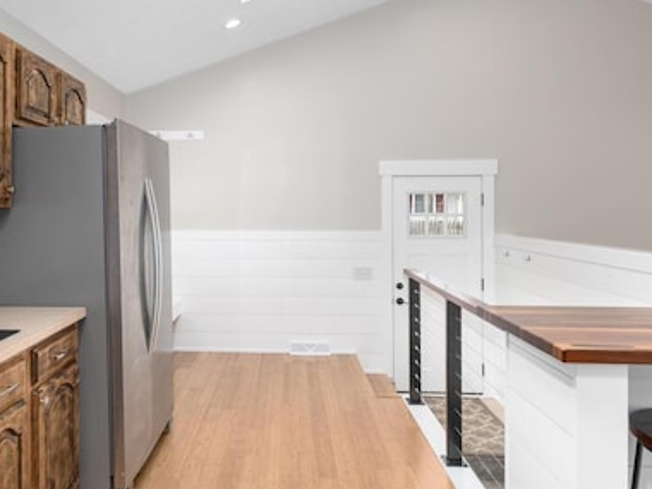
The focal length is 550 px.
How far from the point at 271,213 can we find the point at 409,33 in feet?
6.93

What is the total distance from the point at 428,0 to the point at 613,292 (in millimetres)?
3138

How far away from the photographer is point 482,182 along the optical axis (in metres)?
5.28

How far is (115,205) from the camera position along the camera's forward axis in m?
2.35

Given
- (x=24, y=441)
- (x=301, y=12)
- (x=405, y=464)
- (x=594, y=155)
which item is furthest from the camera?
(x=594, y=155)

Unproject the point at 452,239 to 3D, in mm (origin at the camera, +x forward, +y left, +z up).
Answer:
(5294, -1140, 59)

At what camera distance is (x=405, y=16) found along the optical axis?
5162 millimetres

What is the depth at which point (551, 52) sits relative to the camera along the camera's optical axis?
5284 mm

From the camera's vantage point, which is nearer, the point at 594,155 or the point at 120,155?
the point at 120,155

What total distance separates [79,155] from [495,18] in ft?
14.0

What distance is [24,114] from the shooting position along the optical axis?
7.98ft

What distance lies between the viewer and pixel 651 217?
212 inches

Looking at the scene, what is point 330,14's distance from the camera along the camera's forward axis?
16.0ft

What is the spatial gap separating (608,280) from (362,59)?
9.32ft

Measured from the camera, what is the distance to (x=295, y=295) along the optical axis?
5226mm

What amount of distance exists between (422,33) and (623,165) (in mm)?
2178

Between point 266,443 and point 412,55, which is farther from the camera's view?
point 412,55

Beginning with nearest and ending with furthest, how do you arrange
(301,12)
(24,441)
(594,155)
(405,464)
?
1. (24,441)
2. (405,464)
3. (301,12)
4. (594,155)

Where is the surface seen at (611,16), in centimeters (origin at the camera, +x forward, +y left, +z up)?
(530, -257, 209)

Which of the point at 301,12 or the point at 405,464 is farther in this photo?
the point at 301,12

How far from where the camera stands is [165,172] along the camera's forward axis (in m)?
3.21

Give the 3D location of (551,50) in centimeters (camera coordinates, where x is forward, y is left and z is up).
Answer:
(528, -204, 179)

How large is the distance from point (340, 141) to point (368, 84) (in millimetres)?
588
